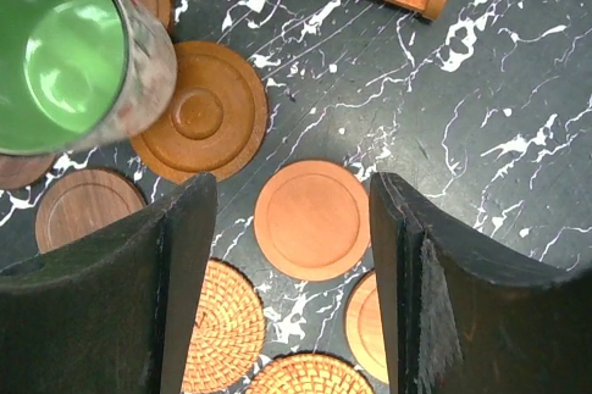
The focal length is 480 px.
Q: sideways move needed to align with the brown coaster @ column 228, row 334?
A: left by 6 cm
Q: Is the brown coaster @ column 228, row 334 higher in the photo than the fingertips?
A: no
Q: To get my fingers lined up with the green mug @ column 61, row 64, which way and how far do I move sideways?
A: left by 14 cm
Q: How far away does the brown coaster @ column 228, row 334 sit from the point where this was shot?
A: approx. 36 cm
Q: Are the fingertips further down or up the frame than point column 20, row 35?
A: down
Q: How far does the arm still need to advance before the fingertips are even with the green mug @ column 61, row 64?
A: approx. 13 cm
